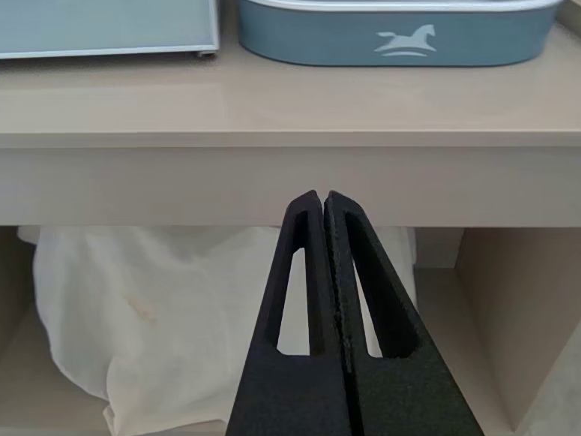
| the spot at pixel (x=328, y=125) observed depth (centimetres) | 38.3 |
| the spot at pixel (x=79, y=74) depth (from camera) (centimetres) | 46.0 |
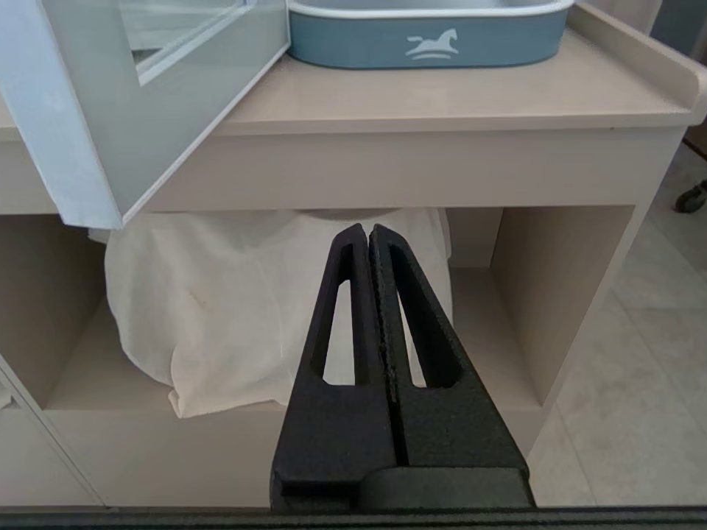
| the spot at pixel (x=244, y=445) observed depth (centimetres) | 82.6 |
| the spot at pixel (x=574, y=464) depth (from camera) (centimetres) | 114.3 |
